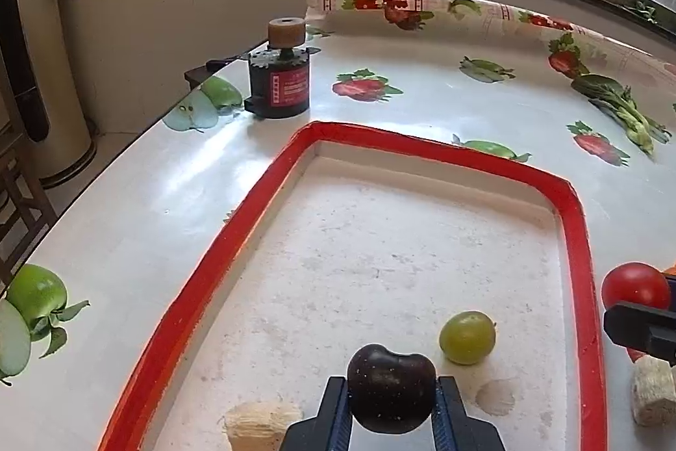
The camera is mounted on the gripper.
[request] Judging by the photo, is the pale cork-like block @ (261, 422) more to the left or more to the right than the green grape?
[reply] left
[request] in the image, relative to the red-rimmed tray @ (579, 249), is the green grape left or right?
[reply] left
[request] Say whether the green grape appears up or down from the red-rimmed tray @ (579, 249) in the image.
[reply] down
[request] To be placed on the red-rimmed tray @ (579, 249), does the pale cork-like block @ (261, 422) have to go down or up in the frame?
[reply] up
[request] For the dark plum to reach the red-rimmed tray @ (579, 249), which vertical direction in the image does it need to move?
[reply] up
